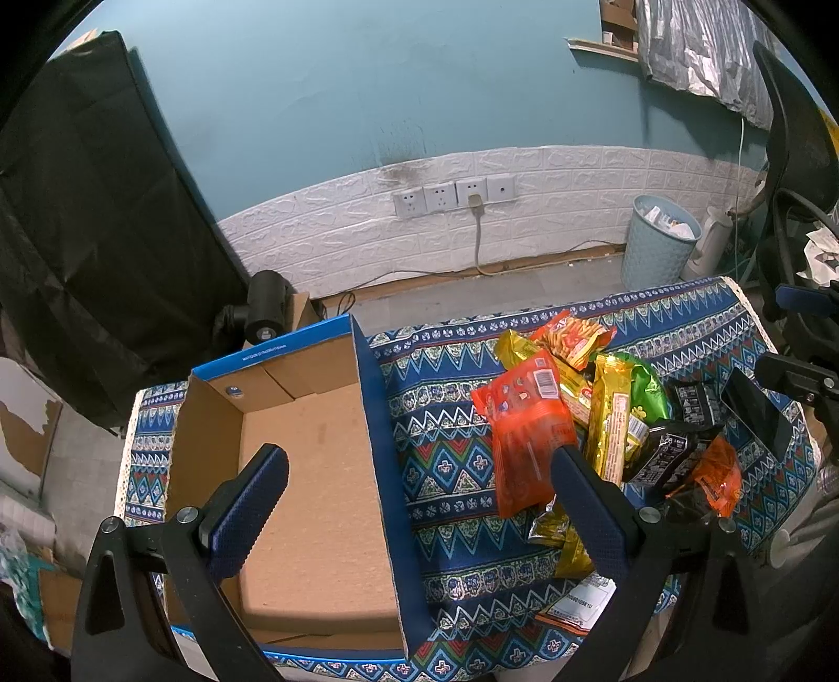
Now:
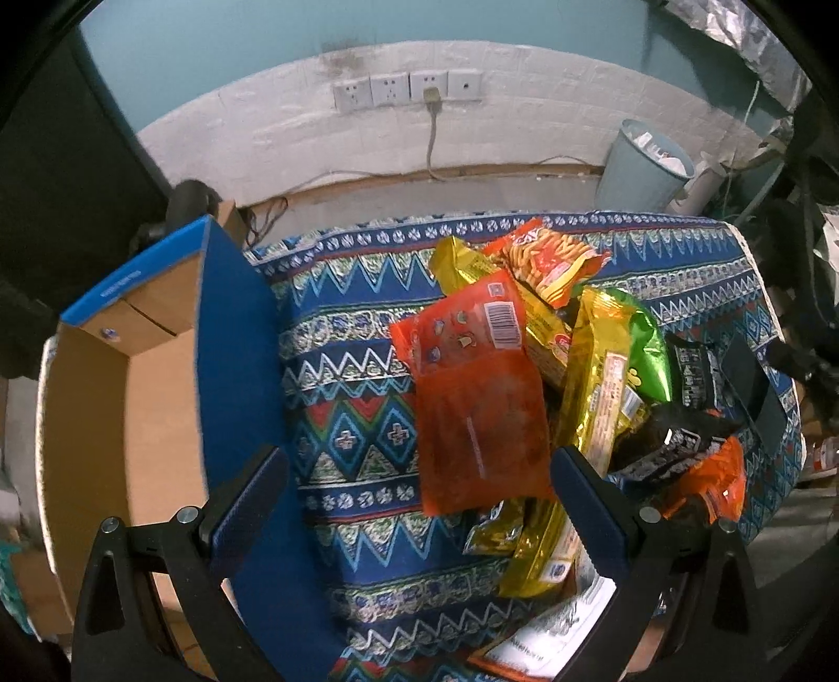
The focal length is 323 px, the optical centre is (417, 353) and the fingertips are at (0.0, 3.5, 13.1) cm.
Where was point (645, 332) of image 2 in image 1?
[644, 379]
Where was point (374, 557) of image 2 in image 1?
[464, 547]
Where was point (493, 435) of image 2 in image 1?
[544, 452]
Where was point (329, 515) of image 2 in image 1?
[431, 520]
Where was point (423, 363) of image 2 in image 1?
[497, 412]
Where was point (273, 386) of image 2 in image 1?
[389, 435]
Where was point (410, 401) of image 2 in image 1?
[487, 441]
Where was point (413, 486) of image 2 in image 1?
[492, 497]
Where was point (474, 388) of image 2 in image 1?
[530, 425]
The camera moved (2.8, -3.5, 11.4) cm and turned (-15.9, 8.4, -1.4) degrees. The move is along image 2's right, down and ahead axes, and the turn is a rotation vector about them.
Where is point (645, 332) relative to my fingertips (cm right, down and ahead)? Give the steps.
Same point in image 1: (644, 379)
Lens distortion: too large to triangulate
Depth ≈ 20.2 cm
Right of the camera ≈ 17.5 cm
Down from the camera ≈ -1.6 cm
Offset = (right, down, depth) - fingertips = (17.5, -1.6, 20.2) - (0.0, 3.5, 13.1) = (17.5, -5.1, 7.1) cm
Would closing now pinch that exact spot? no
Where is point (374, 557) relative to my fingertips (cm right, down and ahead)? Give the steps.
Same point in image 1: (464, 547)
Lens distortion: significant, but it mostly cancels in the depth
Without the rotation = (464, 547) rotated by (15.9, -8.4, 1.4) degrees = (410, 439)
Parallax in y = 439 - 557 = -118 px
Pixels from centre = 439 - 353 = 86 px
Depth = (focal length * move down - pixels from centre * move ahead) / parallax = (323 * (-3.5) - 86 * 11.4) / (-118) = (-1130.5 - 980.4) / (-118) = -2110.9 / (-118) = 17.9 cm
Right of the camera ≈ -2.8 cm
Down from the camera ≈ 13.3 cm
Offset = (right, down, depth) - fingertips = (-2.8, 13.3, 17.9) - (0.0, 3.5, 13.1) = (-2.8, 9.8, 4.8) cm
Would closing now pinch that exact spot? no
